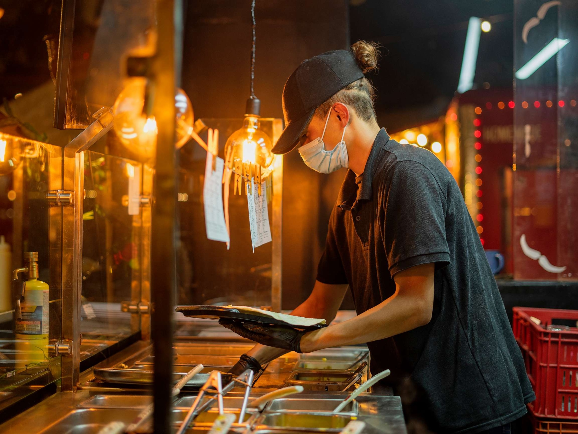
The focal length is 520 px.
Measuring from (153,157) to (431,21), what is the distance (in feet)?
12.6

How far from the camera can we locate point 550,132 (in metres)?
3.52

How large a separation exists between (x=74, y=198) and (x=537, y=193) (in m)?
3.02

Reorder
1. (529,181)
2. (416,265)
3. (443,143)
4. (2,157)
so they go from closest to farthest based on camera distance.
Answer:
(416,265) → (2,157) → (529,181) → (443,143)

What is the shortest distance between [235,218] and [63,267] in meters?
1.15

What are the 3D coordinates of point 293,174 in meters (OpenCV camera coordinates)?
(0.03, -0.26, 3.21)

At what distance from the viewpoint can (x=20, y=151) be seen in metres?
1.85

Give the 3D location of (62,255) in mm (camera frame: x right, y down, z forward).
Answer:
(-774, 132, 1764)

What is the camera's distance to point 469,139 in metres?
5.80

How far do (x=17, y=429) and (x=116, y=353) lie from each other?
90cm

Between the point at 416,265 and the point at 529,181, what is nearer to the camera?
the point at 416,265

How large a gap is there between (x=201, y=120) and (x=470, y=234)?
161cm

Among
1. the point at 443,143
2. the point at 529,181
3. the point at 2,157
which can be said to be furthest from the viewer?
the point at 443,143

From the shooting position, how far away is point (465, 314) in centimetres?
168

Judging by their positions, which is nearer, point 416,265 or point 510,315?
point 416,265

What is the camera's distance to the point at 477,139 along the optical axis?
5.77 m

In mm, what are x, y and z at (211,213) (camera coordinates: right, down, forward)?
(-387, -18, 2597)

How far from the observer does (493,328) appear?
1716 millimetres

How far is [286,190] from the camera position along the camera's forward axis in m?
3.22

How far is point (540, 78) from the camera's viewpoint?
3.53 metres

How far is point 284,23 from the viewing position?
125 inches

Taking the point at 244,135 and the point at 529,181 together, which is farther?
the point at 529,181

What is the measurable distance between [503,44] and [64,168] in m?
5.97
